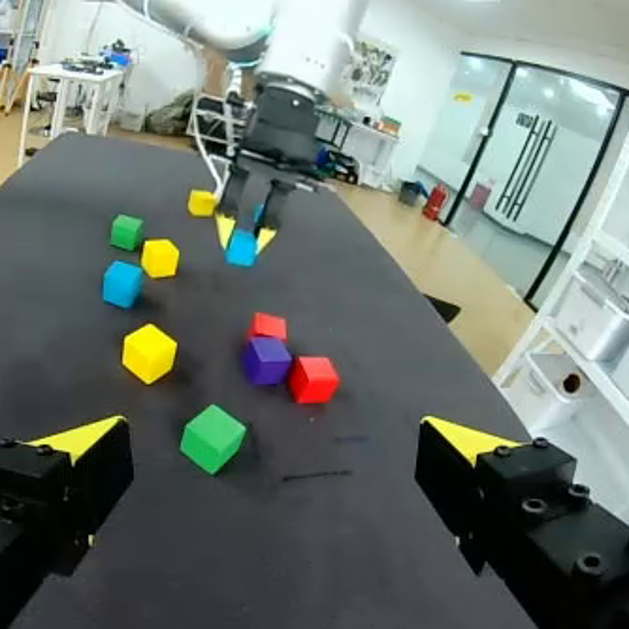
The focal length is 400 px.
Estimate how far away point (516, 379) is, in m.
1.512
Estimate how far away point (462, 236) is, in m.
4.337
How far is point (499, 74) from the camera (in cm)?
379.9
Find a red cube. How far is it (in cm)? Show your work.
Position in the image: (311, 373)
Edges: (289, 381), (339, 381)
Span in the image = 339 - 289 = 50 px
Real span ≈ 4.4 cm
Depth = focal length * real span / span in the image = 400 * 4.4 / 50 = 35.2 cm
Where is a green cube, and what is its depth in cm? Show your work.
Position in the image: (211, 439)
Edges: (193, 419), (231, 457)
Span in the image = sqrt((231 - 193)^2 + (457 - 419)^2) = 54 px
Real span ≈ 3.4 cm
Depth = focal length * real span / span in the image = 400 * 3.4 / 54 = 25.2 cm
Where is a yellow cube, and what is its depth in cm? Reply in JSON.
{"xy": [149, 353], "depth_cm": 28.3}
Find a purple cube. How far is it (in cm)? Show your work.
Position in the image: (266, 354)
Edges: (243, 361), (290, 361)
Span in the image = 290 - 243 = 47 px
Real span ≈ 4.1 cm
Depth = focal length * real span / span in the image = 400 * 4.1 / 47 = 34.9 cm
